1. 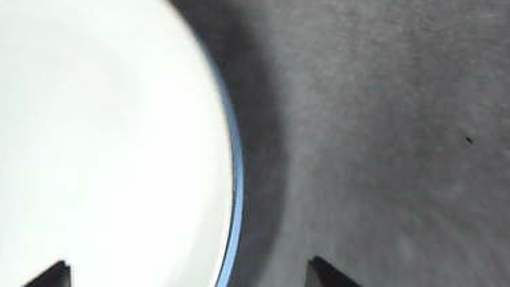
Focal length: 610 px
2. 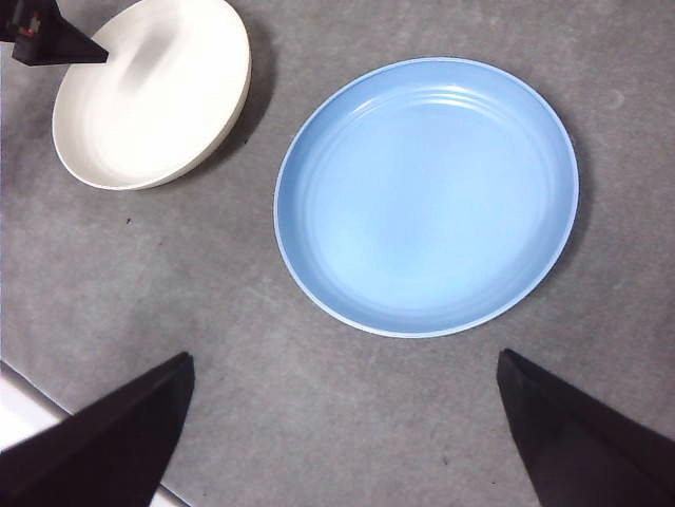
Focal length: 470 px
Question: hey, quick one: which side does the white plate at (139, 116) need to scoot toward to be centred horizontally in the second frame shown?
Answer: Right.

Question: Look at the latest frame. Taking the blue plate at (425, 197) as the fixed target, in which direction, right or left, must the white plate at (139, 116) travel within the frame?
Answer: Right.

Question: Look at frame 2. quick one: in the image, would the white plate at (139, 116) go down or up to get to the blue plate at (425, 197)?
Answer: Down.

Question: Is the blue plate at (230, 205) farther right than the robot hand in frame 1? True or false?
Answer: True.

